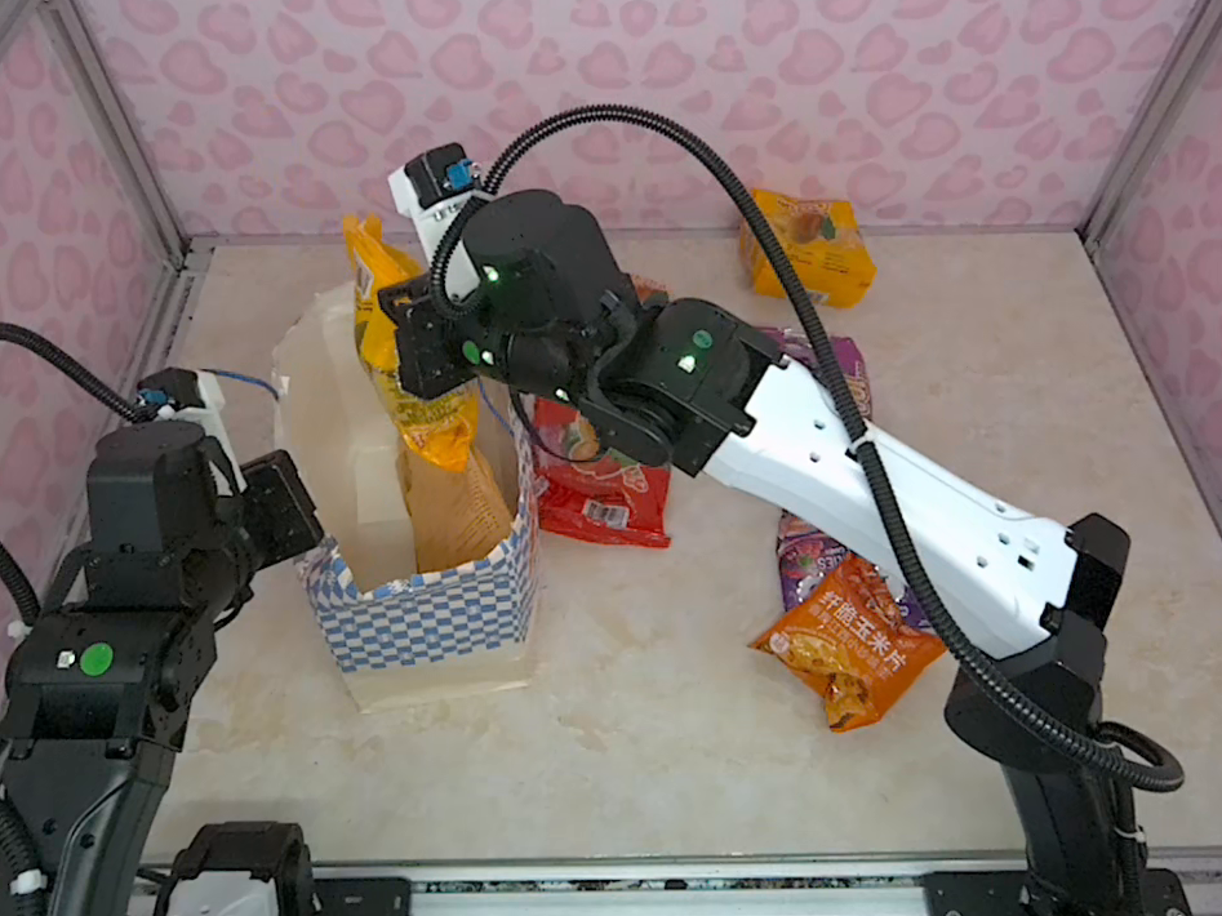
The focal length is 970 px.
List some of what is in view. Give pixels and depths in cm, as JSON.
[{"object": "orange corn chips bag", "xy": [851, 637], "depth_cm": 85.1}]
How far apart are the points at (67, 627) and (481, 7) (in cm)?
73.8
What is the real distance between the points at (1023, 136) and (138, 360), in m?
1.099
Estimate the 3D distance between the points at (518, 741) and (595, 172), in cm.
65.2
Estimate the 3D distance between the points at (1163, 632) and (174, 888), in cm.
86.1
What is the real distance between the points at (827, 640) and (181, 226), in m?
0.918
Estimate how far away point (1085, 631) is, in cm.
45.5
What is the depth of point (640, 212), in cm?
124.2
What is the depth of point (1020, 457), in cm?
102.9
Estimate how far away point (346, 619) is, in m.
0.718
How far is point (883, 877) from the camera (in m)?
0.784
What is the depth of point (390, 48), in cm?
105.8
